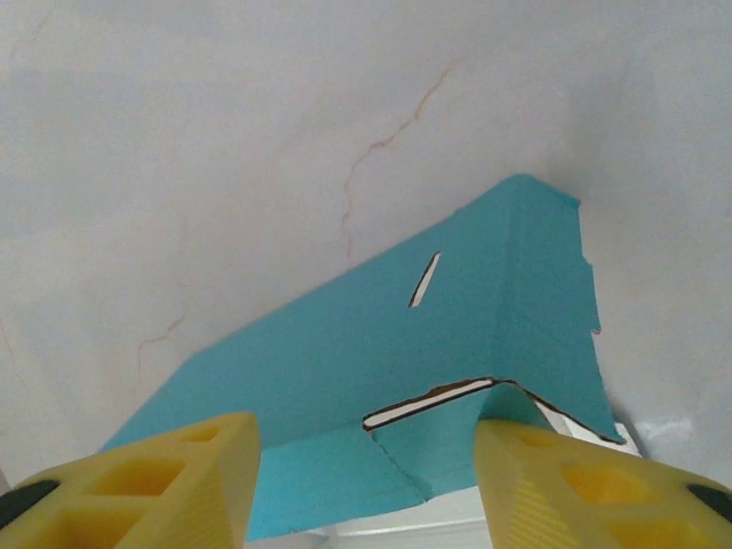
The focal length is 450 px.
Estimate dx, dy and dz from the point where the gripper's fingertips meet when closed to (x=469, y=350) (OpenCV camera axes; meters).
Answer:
(0.022, -0.017, 0.004)

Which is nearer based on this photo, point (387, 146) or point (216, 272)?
point (387, 146)

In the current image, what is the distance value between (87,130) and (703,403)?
1.229 feet

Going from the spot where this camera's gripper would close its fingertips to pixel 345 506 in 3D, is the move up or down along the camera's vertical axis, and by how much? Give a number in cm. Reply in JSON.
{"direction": "down", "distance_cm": 2.7}

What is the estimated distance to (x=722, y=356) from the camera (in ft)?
0.57

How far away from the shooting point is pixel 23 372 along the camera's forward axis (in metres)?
0.45

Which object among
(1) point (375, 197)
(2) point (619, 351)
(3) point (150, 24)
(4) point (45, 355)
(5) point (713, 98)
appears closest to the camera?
(5) point (713, 98)

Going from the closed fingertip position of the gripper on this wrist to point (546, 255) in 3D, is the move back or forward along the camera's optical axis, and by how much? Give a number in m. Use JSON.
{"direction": "forward", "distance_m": 0.044}

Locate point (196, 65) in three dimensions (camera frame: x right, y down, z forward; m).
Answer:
(-0.091, -0.114, 0.242)

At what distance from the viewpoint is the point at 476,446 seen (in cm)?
9.4

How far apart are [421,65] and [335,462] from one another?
0.16 meters

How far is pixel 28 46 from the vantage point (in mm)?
298

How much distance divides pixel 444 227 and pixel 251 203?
11.7cm

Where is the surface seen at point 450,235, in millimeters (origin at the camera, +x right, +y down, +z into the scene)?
(35, -16, 180)

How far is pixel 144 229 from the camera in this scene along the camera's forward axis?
0.991 feet

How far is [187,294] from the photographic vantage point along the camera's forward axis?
0.30 metres

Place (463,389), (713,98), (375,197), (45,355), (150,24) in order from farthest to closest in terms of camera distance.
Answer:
(45,355) > (150,24) > (375,197) > (713,98) > (463,389)

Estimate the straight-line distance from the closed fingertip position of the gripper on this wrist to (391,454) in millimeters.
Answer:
13

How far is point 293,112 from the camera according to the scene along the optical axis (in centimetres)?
22.5

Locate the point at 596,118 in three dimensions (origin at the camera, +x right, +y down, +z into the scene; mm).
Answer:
(88, -59, 169)

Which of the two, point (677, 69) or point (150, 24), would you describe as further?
point (150, 24)

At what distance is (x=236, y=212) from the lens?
26.2 centimetres

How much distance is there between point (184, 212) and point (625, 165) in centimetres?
23.9

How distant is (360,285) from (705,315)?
0.450 feet

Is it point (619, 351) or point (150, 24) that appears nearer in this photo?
point (619, 351)

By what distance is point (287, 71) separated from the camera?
0.22 metres
